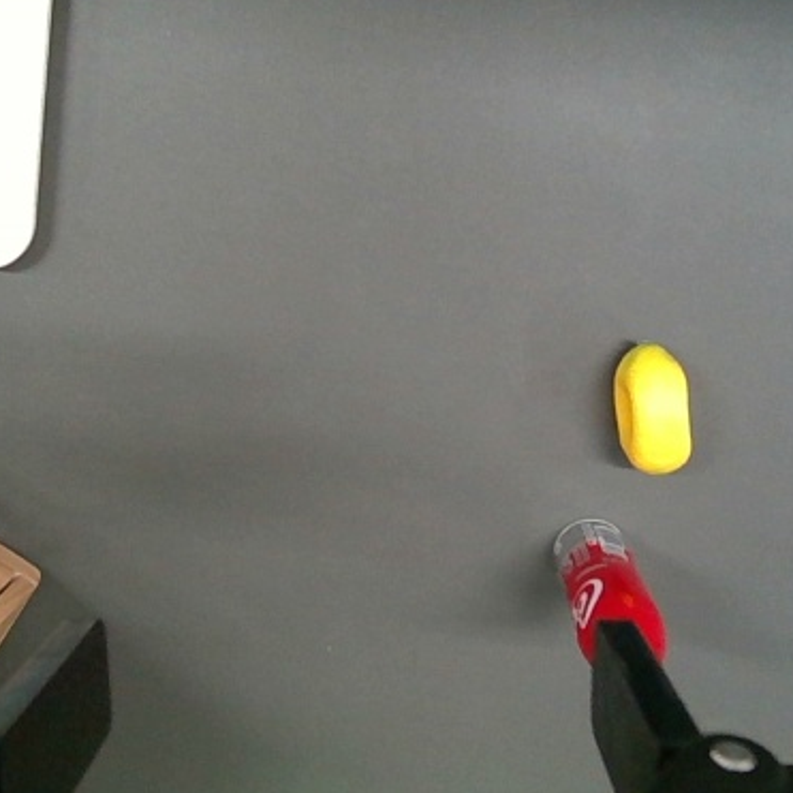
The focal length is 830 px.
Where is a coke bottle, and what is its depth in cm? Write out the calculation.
Pixel: (610, 588)
Opposite edges: (569, 605), (647, 583)
Size in pixels = √((647 − 569)² + (605 − 583)²) = 81 px
Real size ≈ 5.1 cm
Distance from the camera = focal length × real size / size in pixels = 830 × 5.1 / 81 = 52.3 cm
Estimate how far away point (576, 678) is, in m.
0.621
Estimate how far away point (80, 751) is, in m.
0.127
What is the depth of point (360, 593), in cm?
60.9
